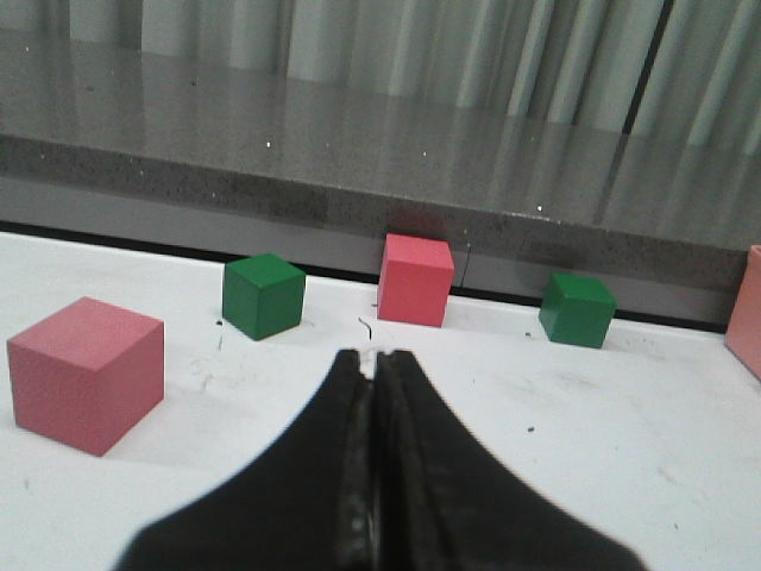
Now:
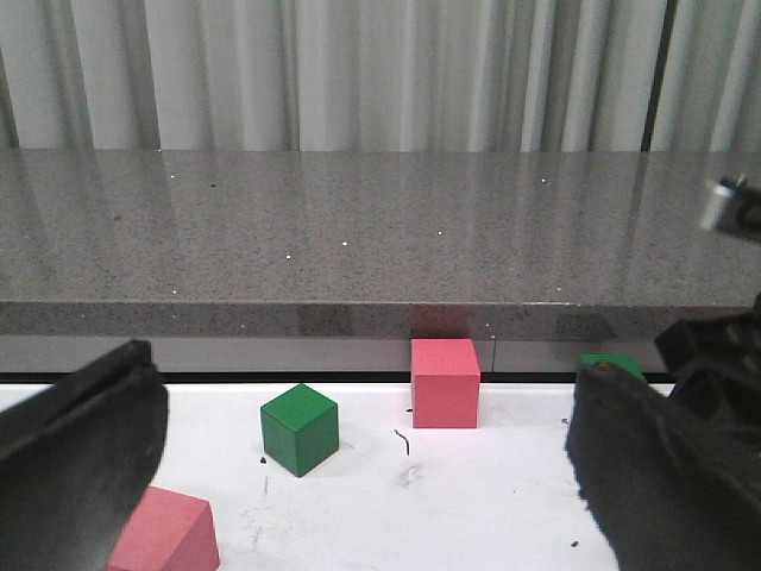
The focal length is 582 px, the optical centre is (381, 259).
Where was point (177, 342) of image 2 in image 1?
[140, 203]
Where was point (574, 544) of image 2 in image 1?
[530, 429]
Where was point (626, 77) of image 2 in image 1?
[620, 54]
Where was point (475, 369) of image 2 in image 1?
[449, 264]
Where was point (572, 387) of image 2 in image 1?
[537, 310]
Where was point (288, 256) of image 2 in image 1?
[268, 143]
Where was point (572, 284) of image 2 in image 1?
[553, 208]
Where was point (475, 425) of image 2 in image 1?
[439, 324]
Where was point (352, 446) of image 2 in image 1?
[313, 324]
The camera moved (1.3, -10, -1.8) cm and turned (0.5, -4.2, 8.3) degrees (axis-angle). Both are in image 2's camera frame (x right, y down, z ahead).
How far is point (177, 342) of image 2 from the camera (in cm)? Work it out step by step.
In image 1: (140, 203)
Lens distortion: small
Without the rotation = (140, 203) rotated by (-0.5, 4.2, -8.3) degrees = (184, 241)
Parallax in y = 241 - 342 = -101 px
Pixels from centre = 241 - 259 = -18 px
Depth = (focal length * move down - pixels from centre * move ahead) / parallax = (582 * (-10) - (-18) * (-1.8)) / (-101) = (-5820 - 32.4) / (-101) = -5852.4 / (-101) = 57.9 cm
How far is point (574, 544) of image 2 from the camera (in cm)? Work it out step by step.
In image 1: (530, 429)
Lens distortion: small
Without the rotation = (530, 429) rotated by (-0.5, 4.2, -8.3) degrees = (601, 412)
Parallax in y = 412 - 544 = -132 px
Pixels from centre = 412 - 259 = 153 px
Depth = (focal length * move down - pixels from centre * move ahead) / parallax = (582 * (-10) - 153 * (-1.8)) / (-132) = (-5820 - (-275.4)) / (-132) = -5544.6 / (-132) = 42.0 cm
